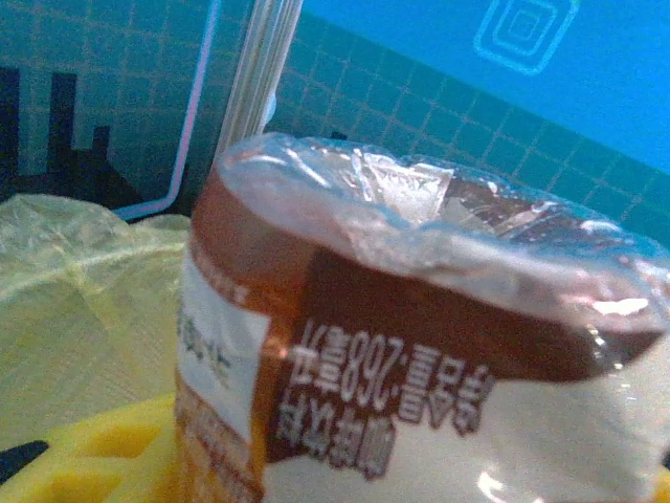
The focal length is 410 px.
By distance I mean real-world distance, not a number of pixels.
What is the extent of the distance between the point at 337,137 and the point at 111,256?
36.6 cm

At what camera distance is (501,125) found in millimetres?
425

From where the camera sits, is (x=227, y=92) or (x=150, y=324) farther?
(x=227, y=92)

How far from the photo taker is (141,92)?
389 millimetres

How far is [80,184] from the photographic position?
38.0 cm

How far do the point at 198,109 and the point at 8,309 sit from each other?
37.6cm

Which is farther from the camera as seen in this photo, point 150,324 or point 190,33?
point 190,33

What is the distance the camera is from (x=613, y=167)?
1.304 feet

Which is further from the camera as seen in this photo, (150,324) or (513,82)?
(513,82)

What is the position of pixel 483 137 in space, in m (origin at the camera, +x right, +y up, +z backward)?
(0.159, 0.121, -0.436)

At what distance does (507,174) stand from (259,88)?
0.31 m

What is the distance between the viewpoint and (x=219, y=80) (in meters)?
0.47

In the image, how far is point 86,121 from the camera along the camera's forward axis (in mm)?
353

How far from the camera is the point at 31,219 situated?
6.09 inches

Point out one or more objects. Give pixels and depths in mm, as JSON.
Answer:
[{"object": "yellow-green bag", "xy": [85, 304], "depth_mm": 170}]

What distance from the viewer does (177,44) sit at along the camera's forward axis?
39.6cm

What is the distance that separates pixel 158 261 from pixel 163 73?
0.940 feet

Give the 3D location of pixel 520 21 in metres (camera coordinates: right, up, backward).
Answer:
(0.180, 0.223, -0.391)
